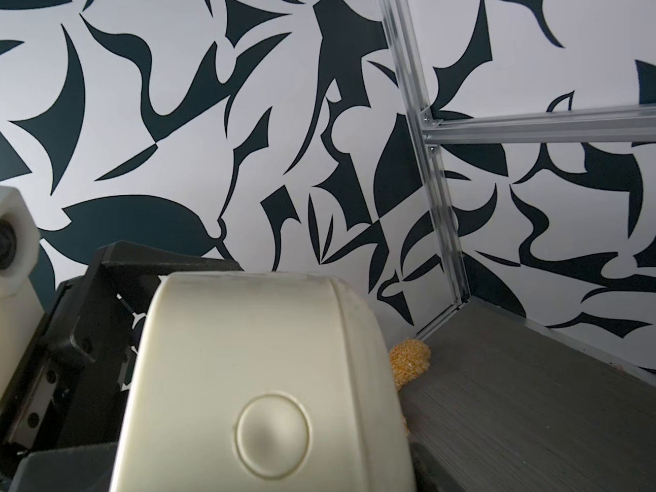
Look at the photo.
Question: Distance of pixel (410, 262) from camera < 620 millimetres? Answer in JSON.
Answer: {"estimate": false}

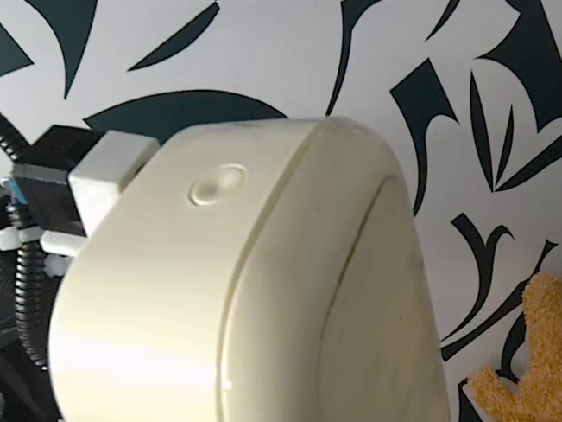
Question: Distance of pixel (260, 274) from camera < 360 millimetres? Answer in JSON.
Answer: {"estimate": true}

